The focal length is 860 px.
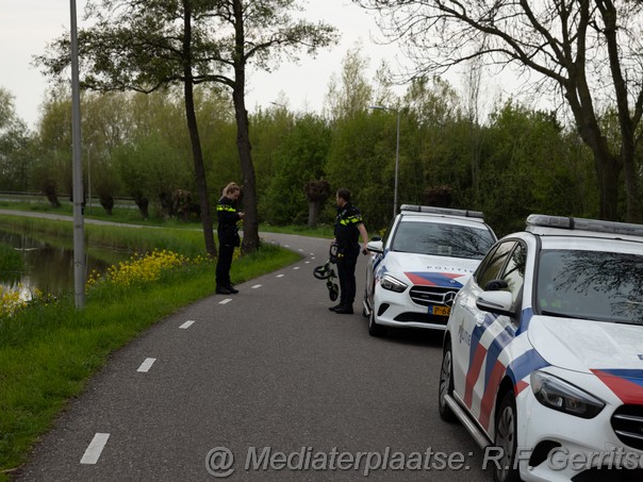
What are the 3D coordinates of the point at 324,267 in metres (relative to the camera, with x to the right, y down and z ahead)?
(0.05, 0.50, 16.14)

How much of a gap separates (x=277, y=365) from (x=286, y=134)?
65.0 metres

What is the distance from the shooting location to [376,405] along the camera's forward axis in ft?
23.9

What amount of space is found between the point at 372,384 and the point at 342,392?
1.70 ft

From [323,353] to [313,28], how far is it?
18825 millimetres

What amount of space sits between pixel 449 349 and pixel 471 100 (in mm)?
44639

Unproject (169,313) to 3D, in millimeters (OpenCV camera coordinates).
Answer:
(-2275, 1085, 12911)

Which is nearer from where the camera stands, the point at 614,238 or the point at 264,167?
the point at 614,238

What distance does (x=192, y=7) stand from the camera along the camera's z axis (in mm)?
24167

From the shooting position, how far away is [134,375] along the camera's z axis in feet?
26.9

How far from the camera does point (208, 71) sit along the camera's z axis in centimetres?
2617

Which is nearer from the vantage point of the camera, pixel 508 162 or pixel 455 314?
pixel 455 314

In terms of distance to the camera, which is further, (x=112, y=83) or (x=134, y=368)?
(x=112, y=83)

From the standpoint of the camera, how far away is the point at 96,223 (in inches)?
2454

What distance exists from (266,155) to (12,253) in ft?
144

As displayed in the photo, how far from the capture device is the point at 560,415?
4.38 metres

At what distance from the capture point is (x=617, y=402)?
422cm

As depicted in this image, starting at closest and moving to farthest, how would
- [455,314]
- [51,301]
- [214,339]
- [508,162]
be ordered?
[455,314]
[214,339]
[51,301]
[508,162]

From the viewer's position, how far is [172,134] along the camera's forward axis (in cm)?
7673

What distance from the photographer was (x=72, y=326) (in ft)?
36.5

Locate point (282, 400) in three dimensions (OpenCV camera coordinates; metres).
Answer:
(-0.33, 1.35, 7.30)

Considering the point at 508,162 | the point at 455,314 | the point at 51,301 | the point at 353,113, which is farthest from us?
the point at 353,113

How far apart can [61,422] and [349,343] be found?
490 centimetres
